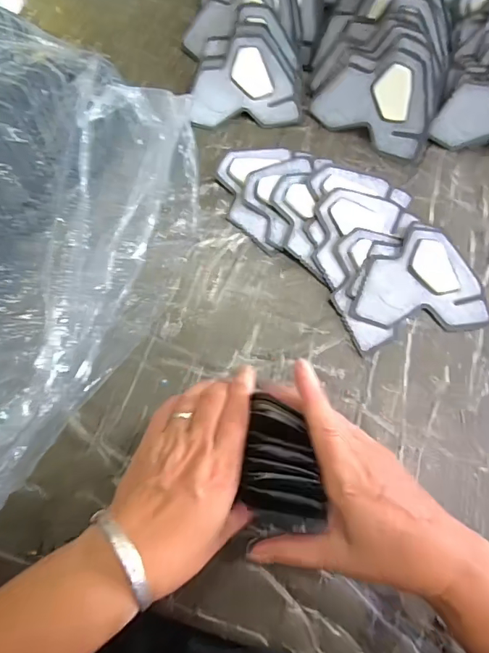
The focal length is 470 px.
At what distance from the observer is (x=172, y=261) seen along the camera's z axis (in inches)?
17.77

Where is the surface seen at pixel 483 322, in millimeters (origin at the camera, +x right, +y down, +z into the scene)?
(226, -5, 447)

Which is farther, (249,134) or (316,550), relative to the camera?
(249,134)

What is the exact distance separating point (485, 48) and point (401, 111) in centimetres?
11.5

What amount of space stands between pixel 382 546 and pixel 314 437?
7.6 cm

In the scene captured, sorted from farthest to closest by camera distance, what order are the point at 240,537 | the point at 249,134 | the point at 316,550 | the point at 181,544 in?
the point at 249,134 > the point at 240,537 > the point at 316,550 > the point at 181,544

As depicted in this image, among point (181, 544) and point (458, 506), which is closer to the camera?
point (181, 544)

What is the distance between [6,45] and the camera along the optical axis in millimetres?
453

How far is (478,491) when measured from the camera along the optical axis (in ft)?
1.336

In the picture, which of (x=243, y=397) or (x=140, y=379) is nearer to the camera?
(x=243, y=397)

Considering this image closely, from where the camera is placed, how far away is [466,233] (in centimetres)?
47.6

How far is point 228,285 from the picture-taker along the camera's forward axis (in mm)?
456

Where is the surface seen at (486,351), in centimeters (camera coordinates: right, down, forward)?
(22.4, 2.1, 44.0)

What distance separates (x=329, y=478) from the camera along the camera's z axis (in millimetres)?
309

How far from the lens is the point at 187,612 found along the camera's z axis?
36.7cm

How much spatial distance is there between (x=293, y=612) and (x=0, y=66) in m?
0.544

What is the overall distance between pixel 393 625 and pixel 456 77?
1.703 feet

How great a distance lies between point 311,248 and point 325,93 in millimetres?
186

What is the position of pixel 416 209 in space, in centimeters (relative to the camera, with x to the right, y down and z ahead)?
(18.0, -12.4, 48.2)

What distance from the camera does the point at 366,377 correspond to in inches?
16.96

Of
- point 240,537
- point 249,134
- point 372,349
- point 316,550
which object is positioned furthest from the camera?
point 249,134

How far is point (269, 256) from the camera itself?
1.519 feet

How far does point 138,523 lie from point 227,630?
138mm
